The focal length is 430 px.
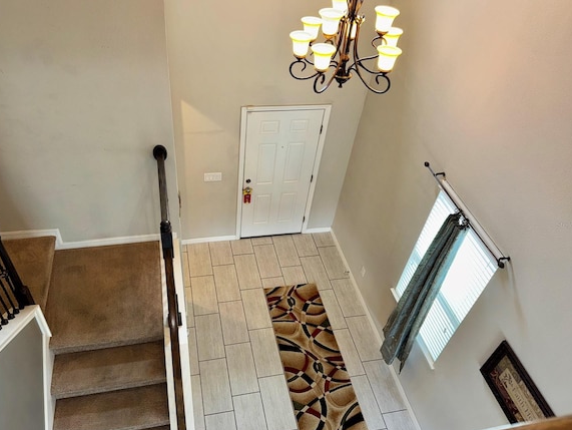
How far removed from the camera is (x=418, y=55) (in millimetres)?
3967

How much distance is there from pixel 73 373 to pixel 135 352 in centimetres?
45

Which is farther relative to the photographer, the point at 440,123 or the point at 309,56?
the point at 309,56

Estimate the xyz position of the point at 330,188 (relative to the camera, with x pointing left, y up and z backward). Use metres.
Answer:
(-0.60, 0.35, -5.87)

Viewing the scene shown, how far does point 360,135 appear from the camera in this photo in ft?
17.2

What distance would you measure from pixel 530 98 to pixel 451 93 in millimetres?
834

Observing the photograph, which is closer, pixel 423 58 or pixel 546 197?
pixel 546 197

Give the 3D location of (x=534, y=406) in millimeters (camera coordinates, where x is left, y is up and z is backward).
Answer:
(-1582, -1220, -2763)

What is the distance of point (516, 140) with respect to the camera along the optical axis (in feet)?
9.36

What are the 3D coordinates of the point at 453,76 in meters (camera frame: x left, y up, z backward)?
(-1.32, 1.09, -3.48)

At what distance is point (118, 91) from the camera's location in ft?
9.68

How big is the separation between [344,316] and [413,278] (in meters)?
1.67

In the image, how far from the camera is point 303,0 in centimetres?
419

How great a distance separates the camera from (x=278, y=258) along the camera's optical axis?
5.85 m

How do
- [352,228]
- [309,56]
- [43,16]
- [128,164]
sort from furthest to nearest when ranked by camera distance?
[352,228] → [309,56] → [128,164] → [43,16]

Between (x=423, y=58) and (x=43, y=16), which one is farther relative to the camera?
(x=423, y=58)

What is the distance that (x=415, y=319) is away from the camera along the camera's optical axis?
3.83 meters

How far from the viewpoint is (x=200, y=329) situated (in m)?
4.83

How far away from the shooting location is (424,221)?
12.9 feet

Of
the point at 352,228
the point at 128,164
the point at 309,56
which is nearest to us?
the point at 128,164

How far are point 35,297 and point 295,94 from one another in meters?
3.24

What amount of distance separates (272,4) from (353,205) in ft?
8.37

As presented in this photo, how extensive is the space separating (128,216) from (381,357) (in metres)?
3.12
